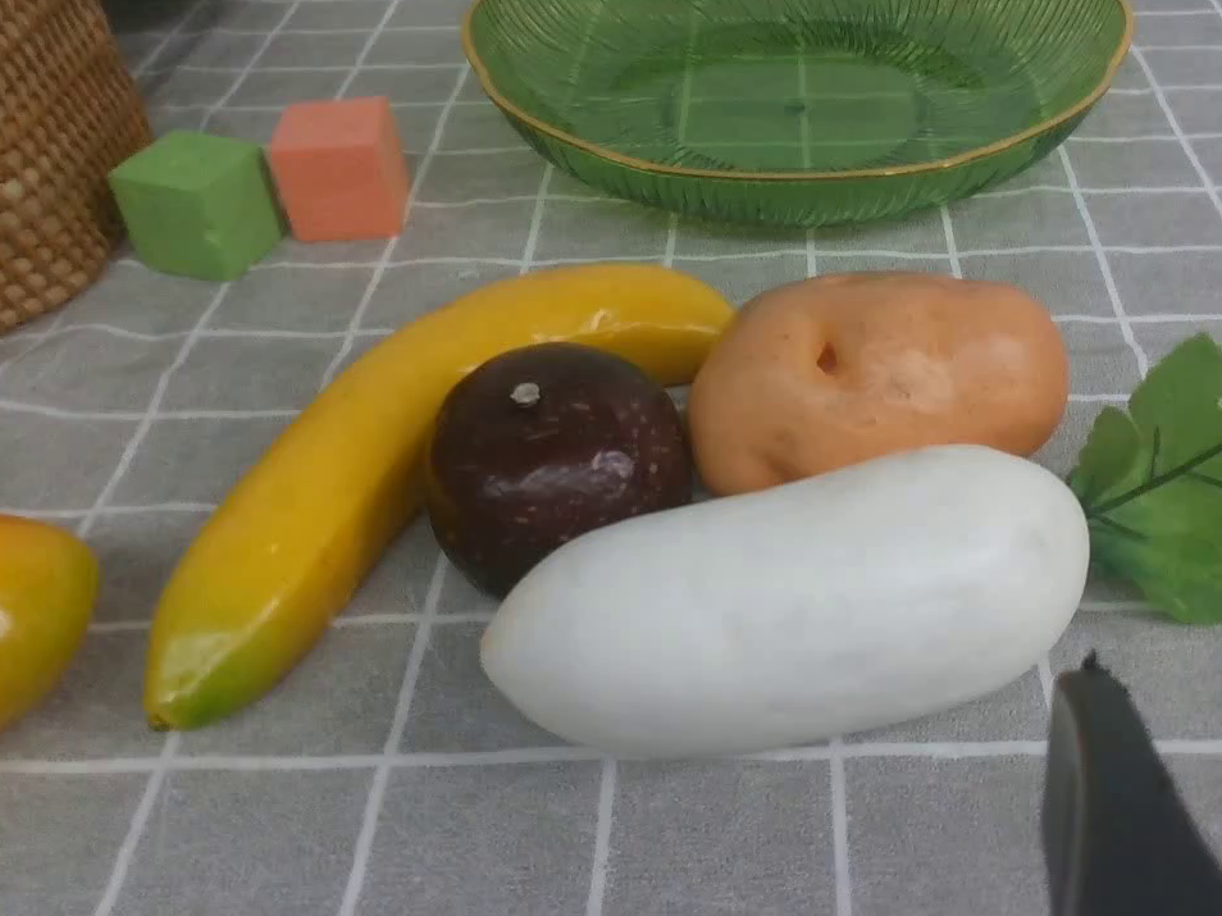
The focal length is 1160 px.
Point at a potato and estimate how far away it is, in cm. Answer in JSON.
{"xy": [871, 363], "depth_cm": 26.0}
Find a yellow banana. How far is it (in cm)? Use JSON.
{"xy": [301, 529], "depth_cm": 26.5}
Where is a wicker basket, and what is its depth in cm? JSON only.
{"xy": [33, 106], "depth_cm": 36.2}
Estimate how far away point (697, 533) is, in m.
0.226
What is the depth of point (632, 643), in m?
0.216
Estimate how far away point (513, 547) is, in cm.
25.3
